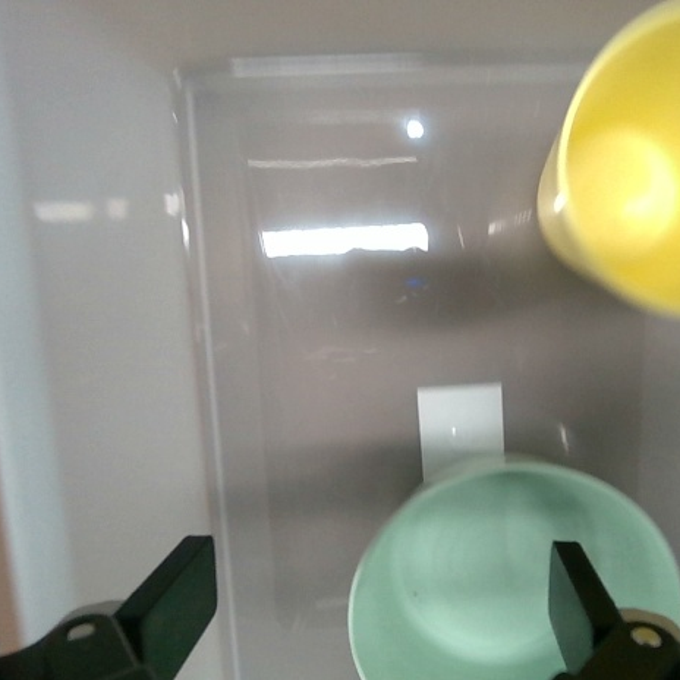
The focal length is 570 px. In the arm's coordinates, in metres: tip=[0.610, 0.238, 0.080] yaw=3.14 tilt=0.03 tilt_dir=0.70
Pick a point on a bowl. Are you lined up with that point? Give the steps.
Bowl: pixel (518, 585)
Where the gripper would land: (401, 481)
Offset right in the image ~ 0.050 m
Offset up in the image ~ -0.050 m
Image right, in the arm's axes = (cos(yaw), sin(yaw)) = (cos(3.14), sin(3.14)) = (-1.000, 0.002)
Image up, in the arm's axes = (-sin(yaw), cos(yaw)) = (-0.002, -1.000)
Move = offset right * image right + offset up * image up = 0.050 * (-1.000, 0.002) + (-0.050) * (-0.002, -1.000) = (-0.050, 0.050) m
Target = tip + move = (0.610, 0.238) + (-0.050, 0.050) = (0.560, 0.288) m
Distance to move = sqrt((-0.050)**2 + 0.050**2) = 0.071 m
Lined up (within 0.02 m)? 0.071 >= 0.02, so no
